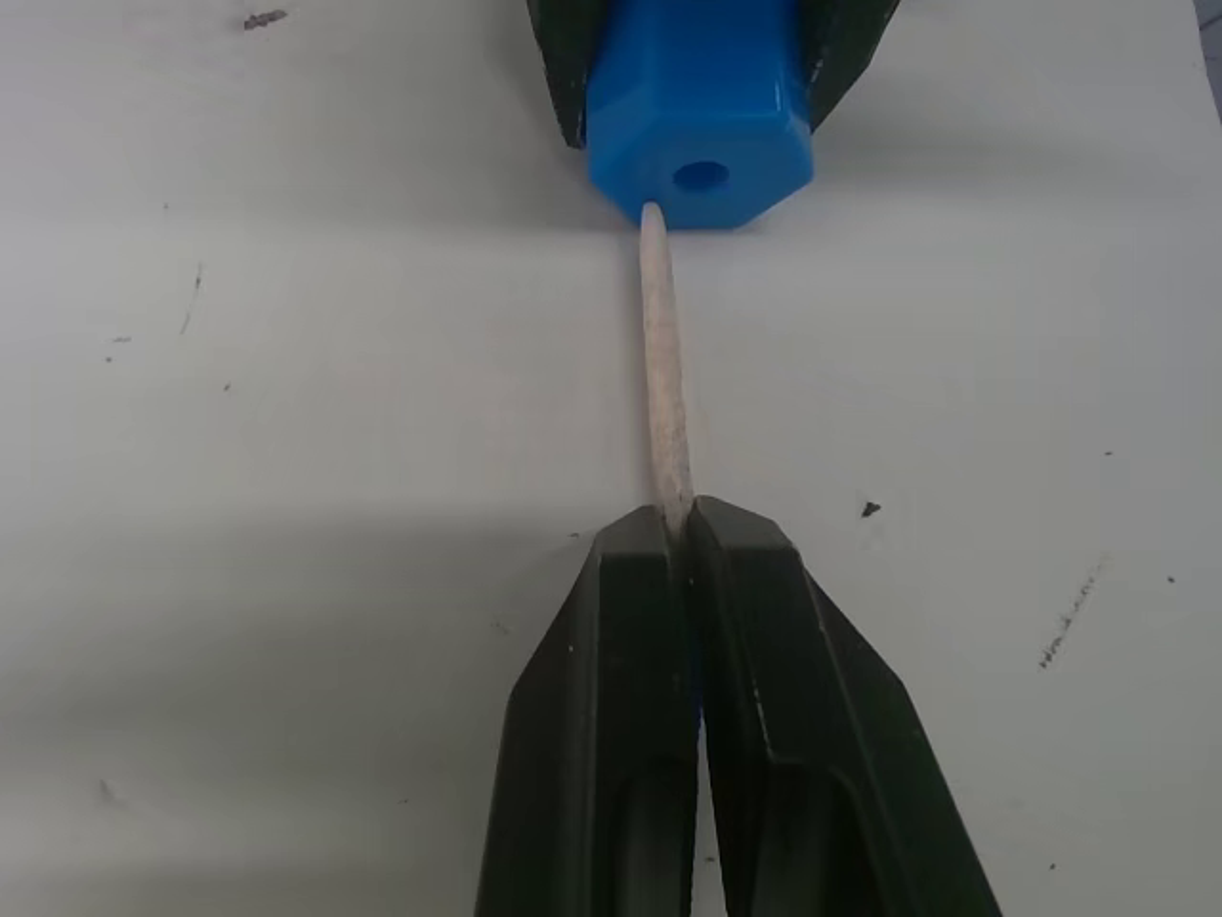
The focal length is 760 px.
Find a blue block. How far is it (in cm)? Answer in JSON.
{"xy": [697, 115], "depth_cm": 9.4}
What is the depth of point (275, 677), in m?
0.097
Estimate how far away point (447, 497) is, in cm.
10.5
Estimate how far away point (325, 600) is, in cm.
10.0
